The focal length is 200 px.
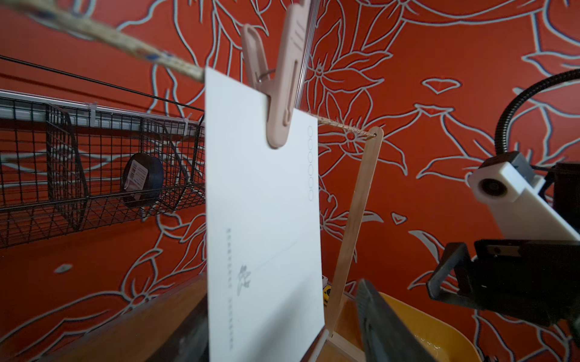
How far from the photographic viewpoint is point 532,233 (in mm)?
211

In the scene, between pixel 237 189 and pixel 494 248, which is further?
pixel 494 248

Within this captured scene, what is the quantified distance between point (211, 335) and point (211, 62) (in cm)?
51.9

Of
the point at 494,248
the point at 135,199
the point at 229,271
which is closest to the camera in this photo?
the point at 229,271

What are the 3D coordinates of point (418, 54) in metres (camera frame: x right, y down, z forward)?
(0.345, -0.312, 0.560)

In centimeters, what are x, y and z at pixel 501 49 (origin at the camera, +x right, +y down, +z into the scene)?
(48.9, -27.6, 47.5)

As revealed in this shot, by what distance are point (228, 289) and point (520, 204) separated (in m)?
0.287

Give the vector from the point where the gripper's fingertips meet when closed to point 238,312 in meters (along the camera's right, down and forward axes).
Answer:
(-0.022, 0.000, -0.016)

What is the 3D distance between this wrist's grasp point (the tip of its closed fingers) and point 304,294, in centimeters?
3.0

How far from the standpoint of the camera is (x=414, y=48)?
563 millimetres

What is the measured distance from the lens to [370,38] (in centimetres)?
62.0

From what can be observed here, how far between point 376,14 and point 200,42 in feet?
1.683

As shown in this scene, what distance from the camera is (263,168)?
9.2 centimetres

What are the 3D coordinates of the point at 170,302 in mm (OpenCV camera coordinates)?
(-290, 283, 480)

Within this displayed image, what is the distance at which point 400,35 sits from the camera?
580mm

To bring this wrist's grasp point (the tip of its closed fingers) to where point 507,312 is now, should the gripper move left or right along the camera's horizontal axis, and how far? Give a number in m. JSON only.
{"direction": "right", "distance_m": 0.224}

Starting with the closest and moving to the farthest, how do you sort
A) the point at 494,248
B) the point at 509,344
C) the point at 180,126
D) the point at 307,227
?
the point at 307,227 → the point at 494,248 → the point at 180,126 → the point at 509,344

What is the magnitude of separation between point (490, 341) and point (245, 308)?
77.8 cm

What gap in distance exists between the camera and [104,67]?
320 millimetres

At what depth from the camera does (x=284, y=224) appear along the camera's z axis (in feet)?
0.344

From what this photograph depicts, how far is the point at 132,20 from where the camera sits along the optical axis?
0.334 metres

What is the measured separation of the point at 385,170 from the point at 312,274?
0.574 meters

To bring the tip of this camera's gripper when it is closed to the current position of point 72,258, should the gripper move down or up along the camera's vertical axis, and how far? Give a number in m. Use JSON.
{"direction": "down", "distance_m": 0.087}

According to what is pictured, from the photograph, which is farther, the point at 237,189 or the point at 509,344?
the point at 509,344

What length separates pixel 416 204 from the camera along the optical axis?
59.1cm

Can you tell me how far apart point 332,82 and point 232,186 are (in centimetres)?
70.3

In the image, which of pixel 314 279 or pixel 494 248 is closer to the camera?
pixel 314 279
